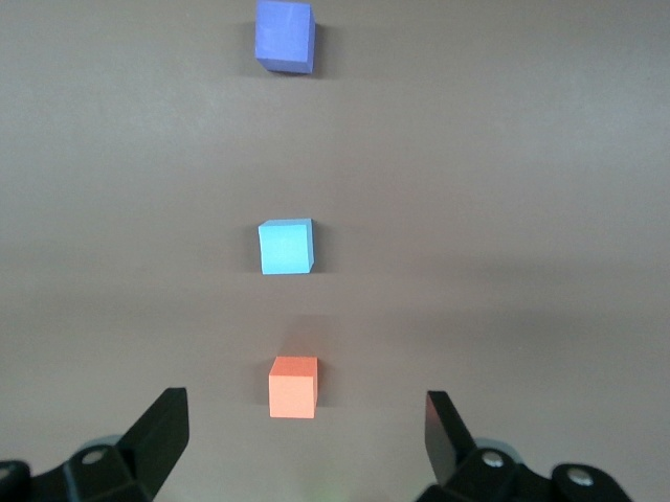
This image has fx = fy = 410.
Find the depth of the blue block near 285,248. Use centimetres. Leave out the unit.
49.3
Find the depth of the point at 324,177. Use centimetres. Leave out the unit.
53.9
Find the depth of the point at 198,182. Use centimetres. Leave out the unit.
54.5
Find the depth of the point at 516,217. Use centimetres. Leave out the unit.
54.1
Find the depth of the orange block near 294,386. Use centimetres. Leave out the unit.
54.4
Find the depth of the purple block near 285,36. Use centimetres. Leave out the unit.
44.8
